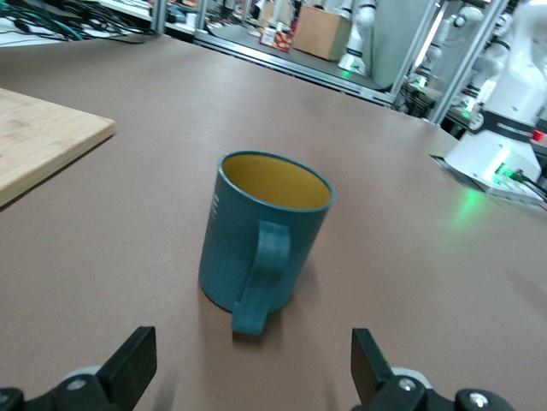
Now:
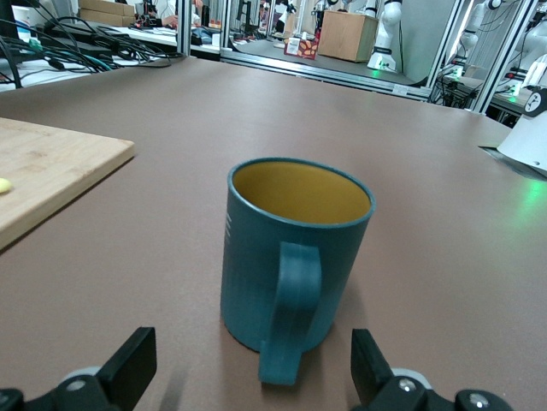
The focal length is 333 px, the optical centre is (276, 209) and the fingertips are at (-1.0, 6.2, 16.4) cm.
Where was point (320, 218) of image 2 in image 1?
[291, 204]
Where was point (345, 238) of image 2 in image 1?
[309, 221]
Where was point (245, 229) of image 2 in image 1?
[231, 207]
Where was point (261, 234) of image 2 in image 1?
[244, 212]
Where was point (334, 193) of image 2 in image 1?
[302, 185]
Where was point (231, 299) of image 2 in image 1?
[210, 266]
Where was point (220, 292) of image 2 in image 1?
[199, 261]
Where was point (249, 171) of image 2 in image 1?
[234, 161]
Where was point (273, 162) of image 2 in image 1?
[254, 155]
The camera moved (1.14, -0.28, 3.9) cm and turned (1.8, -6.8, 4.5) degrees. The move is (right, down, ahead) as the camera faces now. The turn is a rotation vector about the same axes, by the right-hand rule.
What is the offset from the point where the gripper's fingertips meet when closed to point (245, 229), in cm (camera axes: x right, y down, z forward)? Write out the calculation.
In image 1: (231, 207)
Lens distortion: small
With the camera's turn undone = (231, 207) rotated by (-1.8, 6.8, -4.5) degrees = (271, 219)
Shift in x = 271 - 245 = 26 px
Pixels from centre = 271 - 276 = -5 px
Depth = (focal length * move right - pixels from centre * move ahead) / shift = (333 * 1.14 - (-5) * 3.9) / 26 = (379.62 - (-19.5)) / 26 = 399.12 / 26 = 15.4 cm
Right of the camera = (x - centre x) * depth / focal length = (245 - 276) * 15.4 / 333 = -1.4 cm
Down from the camera = (y - centre y) * depth / focal length = (229 - 209) * 15.4 / 333 = 0.9 cm
From the fingertips = (right, down, depth) - fingertips = (-1.4, 0.9, 15.4) - (-1.0, 6.2, 16.4) = (-0.4, -5.3, -1.0) cm
Is that point where the fingertips would close? no
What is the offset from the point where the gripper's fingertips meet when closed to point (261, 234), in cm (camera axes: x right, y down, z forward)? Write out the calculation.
In image 1: (244, 212)
Lens distortion: small
With the camera's turn undone = (244, 212) rotated by (-1.8, 6.8, -4.5) degrees = (284, 223)
Shift in x = 284 - 261 = 23 px
Pixels from centre = 284 - 276 = 8 px
Depth = (focal length * move right - pixels from centre * move ahead) / shift = (333 * 1.14 - 8 * 3.9) / 23 = (379.62 - 31.2) / 23 = 348.42 / 23 = 15.1 cm
Right of the camera = (x - centre x) * depth / focal length = (261 - 276) * 15.1 / 333 = -0.7 cm
Down from the camera = (y - centre y) * depth / focal length = (234 - 209) * 15.1 / 333 = 1.1 cm
From the fingertips = (right, down, depth) - fingertips = (-0.7, 1.1, 15.1) - (-1.0, 6.2, 16.4) = (0.3, -5.1, -1.3) cm
Is that point where the fingertips would close? no
